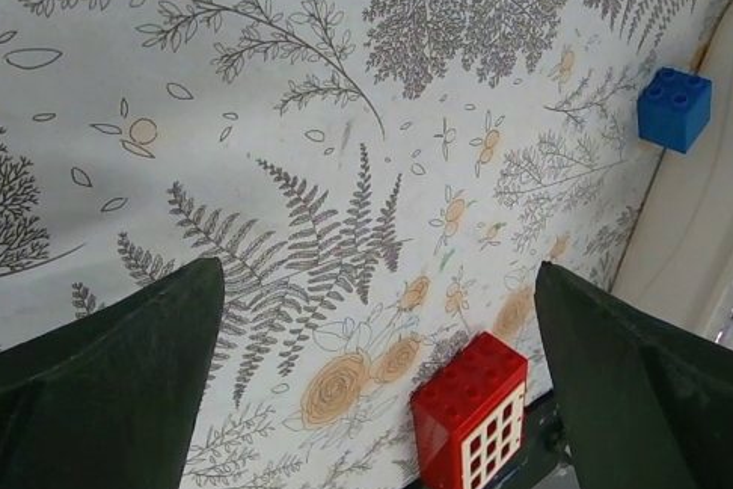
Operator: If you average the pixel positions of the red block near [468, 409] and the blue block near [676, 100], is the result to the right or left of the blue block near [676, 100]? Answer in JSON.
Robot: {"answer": "left"}
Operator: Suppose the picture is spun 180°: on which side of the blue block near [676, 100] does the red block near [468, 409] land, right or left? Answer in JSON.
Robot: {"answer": "right"}
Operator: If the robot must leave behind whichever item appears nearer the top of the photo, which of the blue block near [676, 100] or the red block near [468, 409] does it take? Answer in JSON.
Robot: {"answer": "the red block"}
